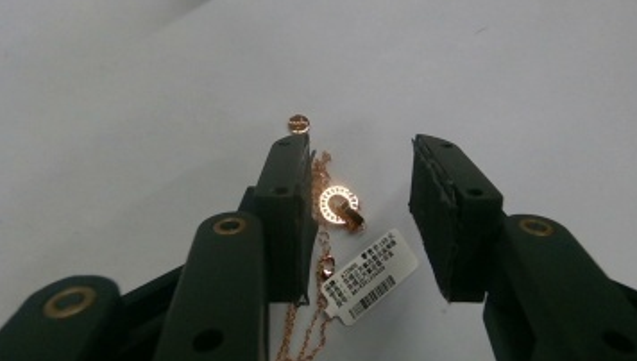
Which one is closer to the lens, pixel [285, 263] or the white barcode tag, in this image? -> Pixel [285, 263]
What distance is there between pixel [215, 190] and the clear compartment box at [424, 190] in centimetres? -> Not found
Give the 3D distance separating pixel [627, 267] and pixel [213, 188]. Give it in centimetres. -> 14.7 centimetres
Tell me the distance between the camera and pixel [469, 145]. Give it in centimetres. -> 13.9 centimetres
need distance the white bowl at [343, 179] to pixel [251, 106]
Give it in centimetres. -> No white bowl in view
